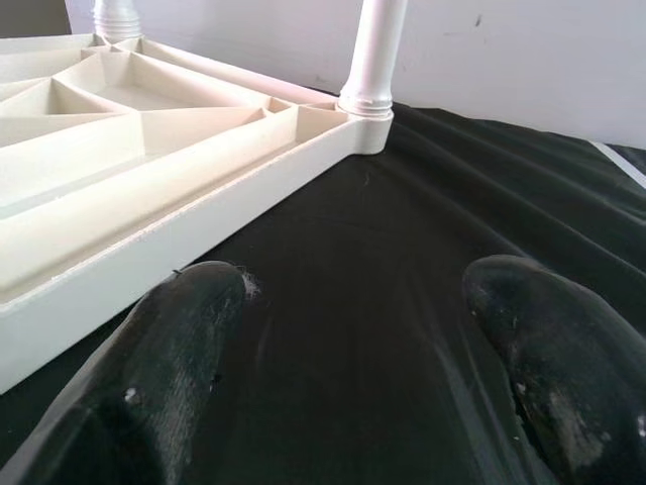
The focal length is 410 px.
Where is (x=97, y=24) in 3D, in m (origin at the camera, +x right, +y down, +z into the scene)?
(-0.269, -0.253, 0.483)

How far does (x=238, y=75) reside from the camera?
16.74 inches

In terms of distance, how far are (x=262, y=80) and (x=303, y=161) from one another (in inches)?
6.19

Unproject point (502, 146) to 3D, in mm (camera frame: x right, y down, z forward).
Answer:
(208, -105, 469)

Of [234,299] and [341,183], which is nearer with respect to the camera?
[234,299]

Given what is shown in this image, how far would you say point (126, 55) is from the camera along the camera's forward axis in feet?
1.446

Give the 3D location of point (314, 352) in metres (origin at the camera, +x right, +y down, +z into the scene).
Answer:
(-0.004, 0.054, 0.192)

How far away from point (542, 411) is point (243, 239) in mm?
209

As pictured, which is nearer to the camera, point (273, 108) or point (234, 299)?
point (234, 299)

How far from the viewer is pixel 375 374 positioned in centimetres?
18.7

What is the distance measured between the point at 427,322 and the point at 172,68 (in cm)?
36.5

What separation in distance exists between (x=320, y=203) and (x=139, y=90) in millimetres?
271

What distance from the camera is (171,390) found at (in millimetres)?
64

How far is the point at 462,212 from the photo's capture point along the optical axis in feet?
1.048

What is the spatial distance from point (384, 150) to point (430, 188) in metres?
0.081

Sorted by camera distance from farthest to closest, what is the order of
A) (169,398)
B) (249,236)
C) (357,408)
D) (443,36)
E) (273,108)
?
1. (443,36)
2. (273,108)
3. (249,236)
4. (357,408)
5. (169,398)

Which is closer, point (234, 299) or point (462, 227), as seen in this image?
point (234, 299)

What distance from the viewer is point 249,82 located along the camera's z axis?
0.418m

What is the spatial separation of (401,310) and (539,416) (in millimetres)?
154

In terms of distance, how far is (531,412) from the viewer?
0.072 metres

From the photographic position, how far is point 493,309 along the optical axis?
8.6 cm

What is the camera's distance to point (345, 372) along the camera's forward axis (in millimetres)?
185

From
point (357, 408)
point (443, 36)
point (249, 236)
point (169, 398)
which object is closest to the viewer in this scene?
point (169, 398)
